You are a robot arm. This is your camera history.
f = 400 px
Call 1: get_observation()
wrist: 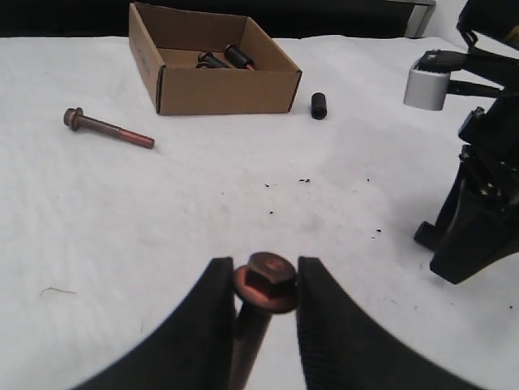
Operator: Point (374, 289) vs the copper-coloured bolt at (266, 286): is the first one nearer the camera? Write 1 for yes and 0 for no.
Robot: 0
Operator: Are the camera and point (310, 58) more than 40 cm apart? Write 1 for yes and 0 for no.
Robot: 1
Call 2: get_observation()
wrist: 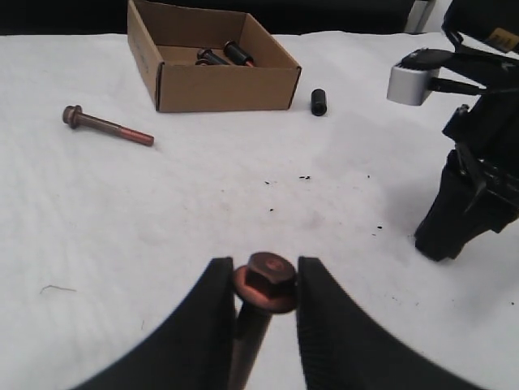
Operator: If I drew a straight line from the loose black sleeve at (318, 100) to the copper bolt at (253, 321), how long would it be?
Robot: 37.0 cm.
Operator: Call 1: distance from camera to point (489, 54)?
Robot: 24.9 cm.
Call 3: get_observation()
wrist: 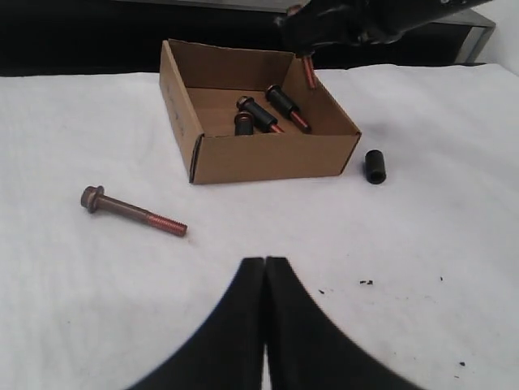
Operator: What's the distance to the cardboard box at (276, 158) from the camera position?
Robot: 33.8 cm.
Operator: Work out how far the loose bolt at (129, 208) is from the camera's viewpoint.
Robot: 28.3 cm.
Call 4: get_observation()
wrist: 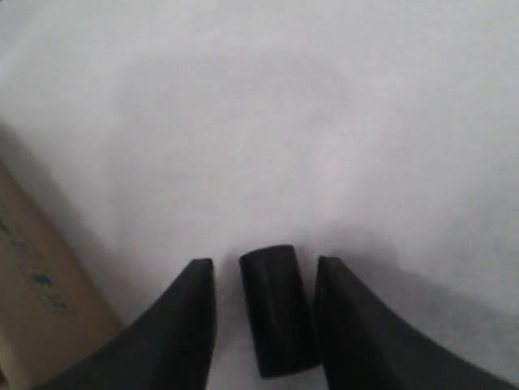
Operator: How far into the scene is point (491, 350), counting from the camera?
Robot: 12.9 cm.
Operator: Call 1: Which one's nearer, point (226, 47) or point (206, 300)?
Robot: Point (206, 300).
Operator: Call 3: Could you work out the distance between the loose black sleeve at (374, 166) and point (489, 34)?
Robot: 57.2 cm.
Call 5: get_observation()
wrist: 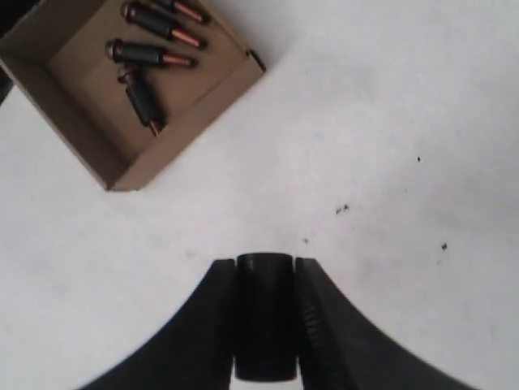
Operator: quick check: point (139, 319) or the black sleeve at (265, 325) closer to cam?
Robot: The black sleeve at (265, 325).
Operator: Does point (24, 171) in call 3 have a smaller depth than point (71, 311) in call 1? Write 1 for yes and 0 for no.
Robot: 0
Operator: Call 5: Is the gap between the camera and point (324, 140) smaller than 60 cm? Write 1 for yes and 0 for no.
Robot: 1
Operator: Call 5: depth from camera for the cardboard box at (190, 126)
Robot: 33.0 cm.
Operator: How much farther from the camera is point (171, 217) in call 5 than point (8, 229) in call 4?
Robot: 22.0 cm.
